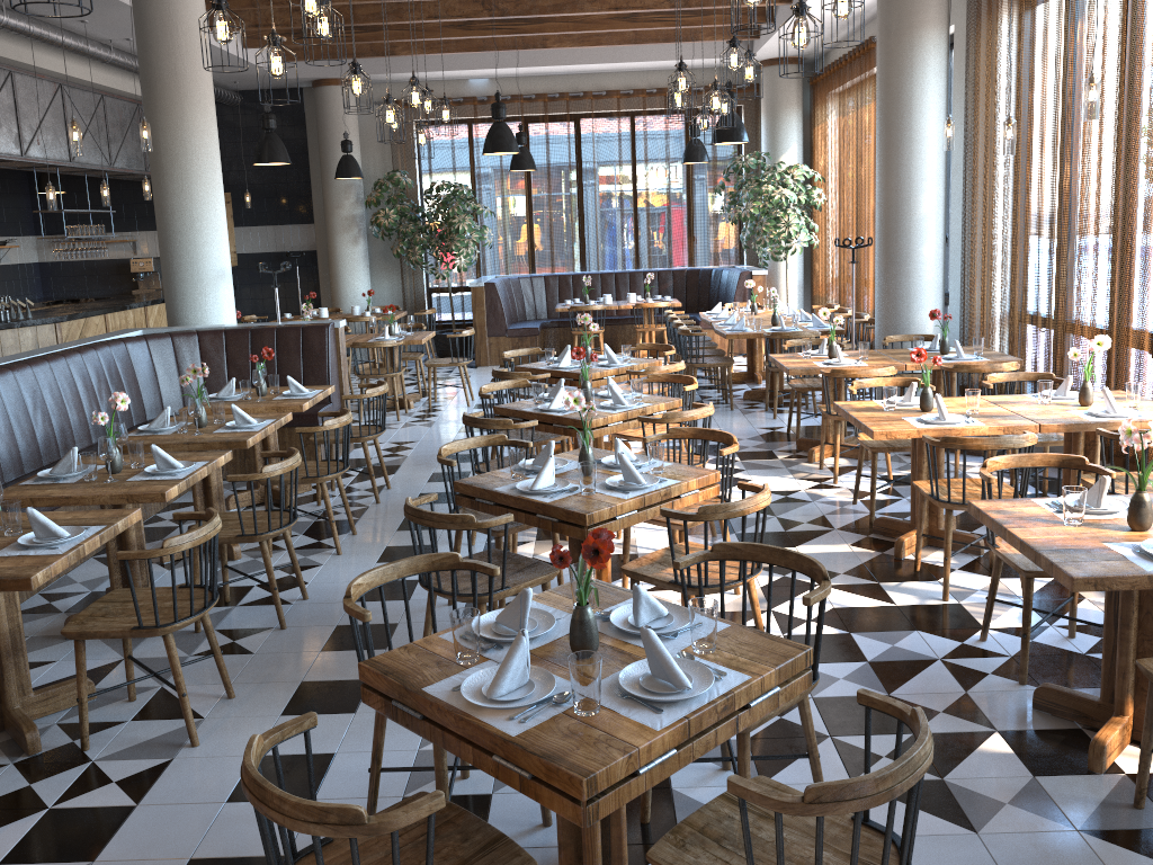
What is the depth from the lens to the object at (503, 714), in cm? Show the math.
Edge pixels: (424, 690), (569, 683)
Actual span across the line of sight ≈ 35.3 cm
Apparent span = √((569 - 424)² + (690 - 683)²) = 145 px
Focal length ≈ 1000 px
Depth = focal length × actual span / apparent span = 1000 × 35.3 / 145 = 243.4 cm
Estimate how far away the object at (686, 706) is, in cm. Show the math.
Edge pixels: (603, 705), (749, 676)
Actual span across the line of sight ≈ 36.1 cm
Apparent span = √((749 - 603)² + (705 - 676)²) = 149 px
Depth = focal length × actual span / apparent span = 1000 × 36.1 / 149 = 242.3 cm
